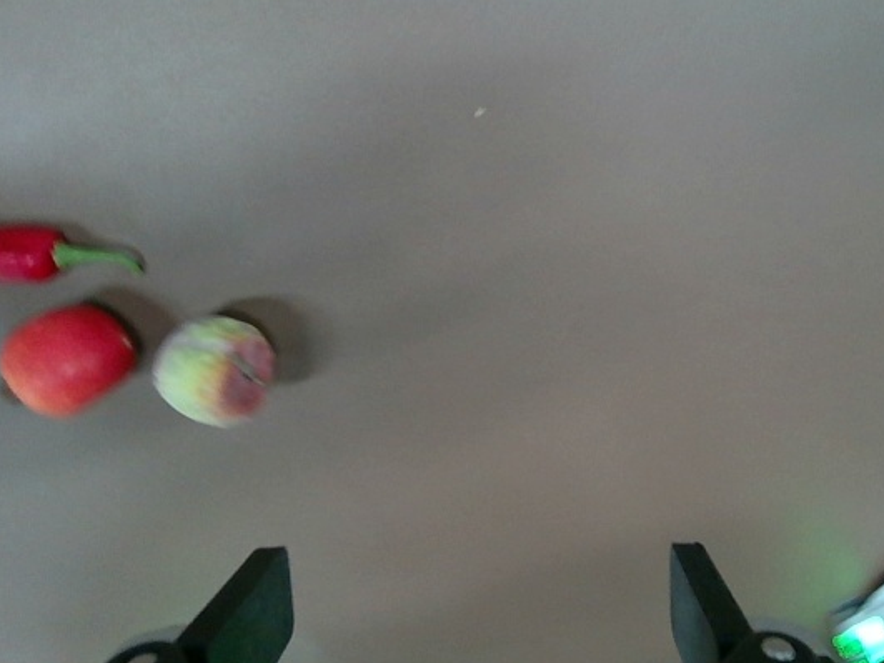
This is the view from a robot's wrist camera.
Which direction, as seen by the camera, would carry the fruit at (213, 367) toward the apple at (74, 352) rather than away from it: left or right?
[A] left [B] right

[A] left

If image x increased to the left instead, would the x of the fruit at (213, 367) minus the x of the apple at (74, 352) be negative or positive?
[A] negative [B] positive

[A] negative

